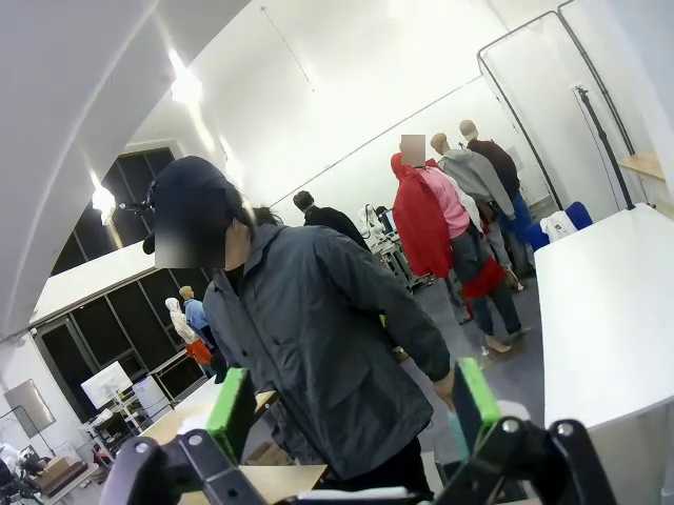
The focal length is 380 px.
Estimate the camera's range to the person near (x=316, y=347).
I'd say 0.77 m.
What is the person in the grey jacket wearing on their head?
A dark cap.
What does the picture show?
A tilted view past a gripper of a person in a dark cap and grey jacket in a bright white room, with dressed mannequins, tables and other equipment behind.
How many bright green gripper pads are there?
There are two bright green gripper pads.
